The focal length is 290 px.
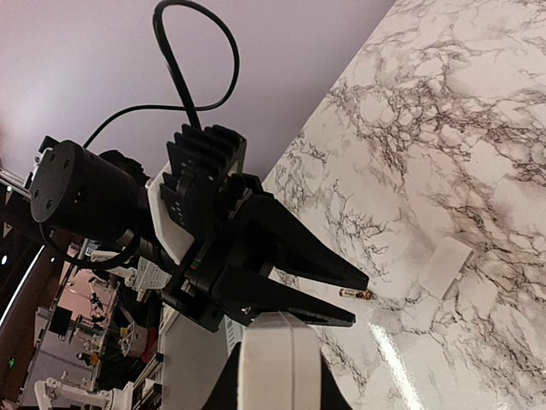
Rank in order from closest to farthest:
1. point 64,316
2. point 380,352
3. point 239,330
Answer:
point 380,352 < point 239,330 < point 64,316

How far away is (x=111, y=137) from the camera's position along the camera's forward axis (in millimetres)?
658

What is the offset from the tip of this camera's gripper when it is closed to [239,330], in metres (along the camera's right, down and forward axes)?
(-0.051, 0.180, 0.403)

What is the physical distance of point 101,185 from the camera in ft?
0.53

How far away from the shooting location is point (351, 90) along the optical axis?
0.54 m

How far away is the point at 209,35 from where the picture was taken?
0.58m

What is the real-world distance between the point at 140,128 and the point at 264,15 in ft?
1.31

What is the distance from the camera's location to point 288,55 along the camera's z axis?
63.4cm

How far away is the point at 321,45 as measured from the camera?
0.63 metres

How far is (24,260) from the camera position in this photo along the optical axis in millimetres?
3660

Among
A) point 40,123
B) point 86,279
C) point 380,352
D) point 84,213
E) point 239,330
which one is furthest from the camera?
point 86,279

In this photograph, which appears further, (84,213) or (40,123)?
(40,123)

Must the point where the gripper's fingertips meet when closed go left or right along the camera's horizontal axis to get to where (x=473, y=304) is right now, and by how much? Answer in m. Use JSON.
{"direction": "right", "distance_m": 0.175}

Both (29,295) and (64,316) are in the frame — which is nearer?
(64,316)

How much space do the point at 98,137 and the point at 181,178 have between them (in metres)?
0.69

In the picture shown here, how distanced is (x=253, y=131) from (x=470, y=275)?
0.59 m

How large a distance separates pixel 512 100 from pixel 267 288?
1.045ft

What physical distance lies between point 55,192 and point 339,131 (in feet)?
1.53

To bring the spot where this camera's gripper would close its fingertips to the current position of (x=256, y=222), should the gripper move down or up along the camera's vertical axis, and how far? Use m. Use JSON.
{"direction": "up", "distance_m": 0.040}

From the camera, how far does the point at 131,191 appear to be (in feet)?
0.62

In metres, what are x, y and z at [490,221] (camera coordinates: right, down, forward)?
(0.206, 0.017, 0.215)

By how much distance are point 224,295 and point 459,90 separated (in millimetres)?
365

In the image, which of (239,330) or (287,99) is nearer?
(239,330)

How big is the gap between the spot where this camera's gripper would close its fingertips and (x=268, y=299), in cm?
5.7

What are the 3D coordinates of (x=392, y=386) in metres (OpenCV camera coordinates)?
(0.120, 0.174, 0.224)

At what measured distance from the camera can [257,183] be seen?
7.78 inches

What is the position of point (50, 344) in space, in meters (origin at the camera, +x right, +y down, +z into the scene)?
(-2.504, 1.642, 2.501)
